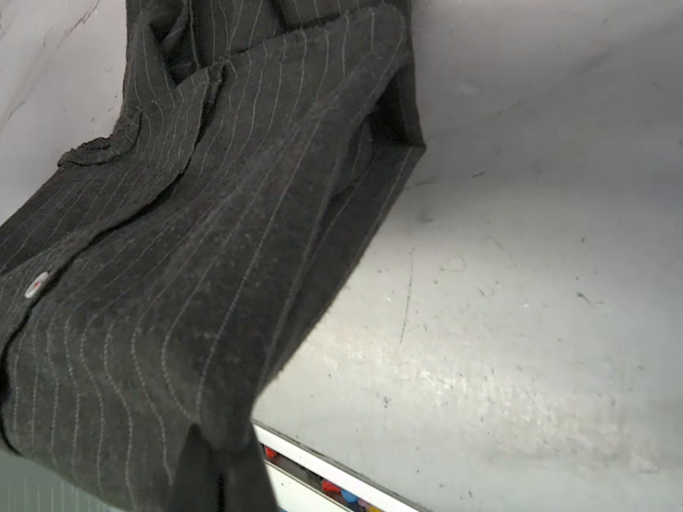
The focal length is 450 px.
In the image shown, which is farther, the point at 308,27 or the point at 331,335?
the point at 331,335

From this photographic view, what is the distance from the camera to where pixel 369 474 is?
10.10 inches

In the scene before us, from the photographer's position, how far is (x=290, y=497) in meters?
0.282

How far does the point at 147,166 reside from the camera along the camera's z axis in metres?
0.255

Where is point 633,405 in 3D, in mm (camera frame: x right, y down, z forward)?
(99, 47, 205)

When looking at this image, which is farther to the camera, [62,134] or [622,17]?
[62,134]

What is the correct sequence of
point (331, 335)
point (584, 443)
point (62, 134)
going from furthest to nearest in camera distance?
point (62, 134) → point (331, 335) → point (584, 443)

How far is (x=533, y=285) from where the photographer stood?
8.41 inches

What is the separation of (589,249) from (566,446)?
2.85 inches

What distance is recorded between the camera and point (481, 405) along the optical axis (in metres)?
0.228

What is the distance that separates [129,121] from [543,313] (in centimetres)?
25.1

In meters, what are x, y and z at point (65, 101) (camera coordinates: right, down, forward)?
(-0.258, -0.136, 0.363)

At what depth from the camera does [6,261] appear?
0.206 meters

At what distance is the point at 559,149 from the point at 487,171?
0.026 m

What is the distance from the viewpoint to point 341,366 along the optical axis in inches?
10.12

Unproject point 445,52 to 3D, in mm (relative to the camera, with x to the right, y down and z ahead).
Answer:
(45, -88, 216)

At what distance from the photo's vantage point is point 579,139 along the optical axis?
20.0 cm

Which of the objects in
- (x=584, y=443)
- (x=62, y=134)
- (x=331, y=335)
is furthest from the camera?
(x=62, y=134)

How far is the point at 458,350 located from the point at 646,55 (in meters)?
0.128

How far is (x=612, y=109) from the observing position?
0.194 meters

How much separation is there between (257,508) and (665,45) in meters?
0.198

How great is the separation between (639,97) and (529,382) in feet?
0.360

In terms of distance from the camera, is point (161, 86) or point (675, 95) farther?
point (161, 86)
